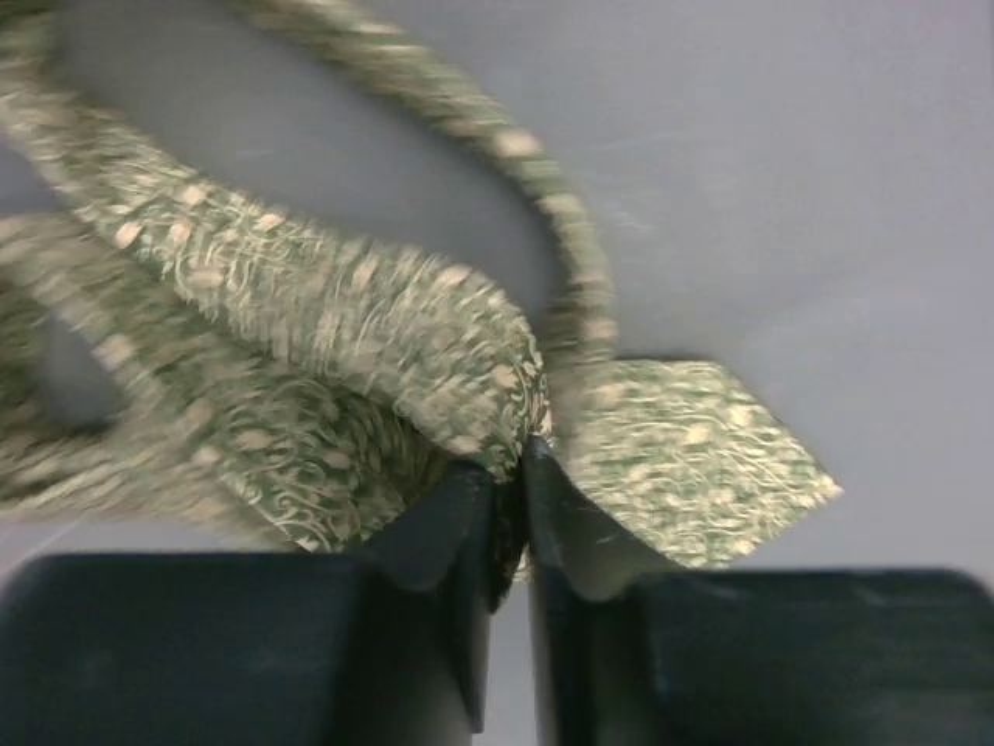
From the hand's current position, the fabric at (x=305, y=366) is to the left.
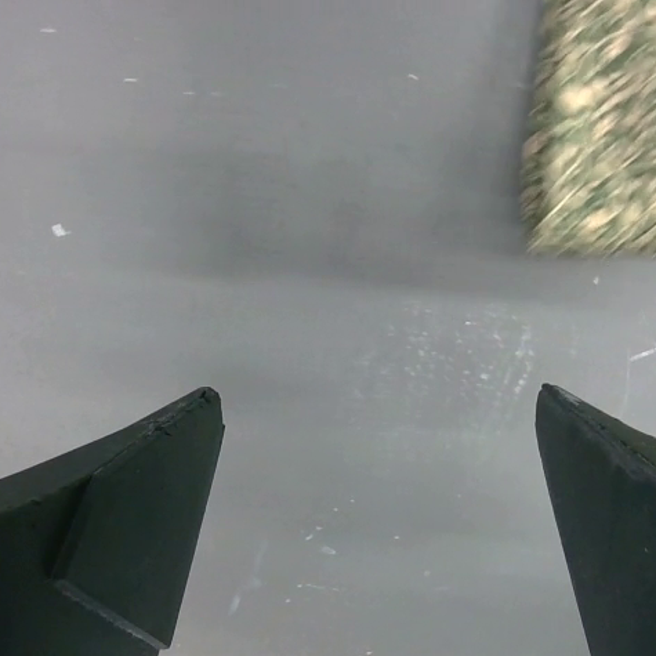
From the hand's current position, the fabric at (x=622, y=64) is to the right.
